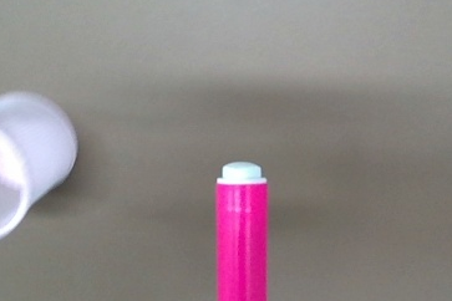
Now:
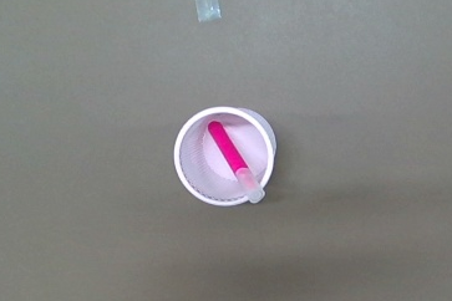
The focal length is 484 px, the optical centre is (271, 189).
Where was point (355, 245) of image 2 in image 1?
[175, 274]
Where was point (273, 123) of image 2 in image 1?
[75, 118]
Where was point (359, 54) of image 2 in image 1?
[185, 42]
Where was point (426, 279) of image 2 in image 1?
out of view
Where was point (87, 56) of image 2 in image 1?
out of view
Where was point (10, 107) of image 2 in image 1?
out of view
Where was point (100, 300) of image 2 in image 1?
out of view
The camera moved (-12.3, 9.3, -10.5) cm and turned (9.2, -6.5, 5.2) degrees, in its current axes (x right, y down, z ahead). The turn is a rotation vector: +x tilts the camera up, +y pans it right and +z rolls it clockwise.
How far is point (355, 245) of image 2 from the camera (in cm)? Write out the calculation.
In image 1: (175, 274)
Lens distortion: small
Without the rotation = (175, 274) rotated by (-9.2, 6.5, -5.2) degrees = (240, 361)
Shift in y = 361 − 245 = 116 px
Pixels from centre = 361 − 189 = 172 px
Depth = (focal length × move down − pixels from centre × move ahead) ÷ shift = (484 × 9.3 − 172 × (-10.5)) ÷ 116 = (4501.2 − (-1806)) ÷ 116 = 6307.2 ÷ 116 = 54.4 cm
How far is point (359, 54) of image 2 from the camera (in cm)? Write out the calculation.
In image 1: (185, 42)
Lens distortion: small
Without the rotation = (185, 42) rotated by (-9.2, 6.5, -5.2) degrees = (234, 131)
Shift in x = 234 − 359 = -125 px
Pixels from centre = 234 − 271 = -37 px
Depth = (focal length × move right − pixels from centre × move ahead) ÷ shift = (484 × (-12.3) − (-37) × (-10.5)) ÷ (-125) = (-5953.2 − 388.5) ÷ (-125) = -6341.7 ÷ (-125) = 50.7 cm
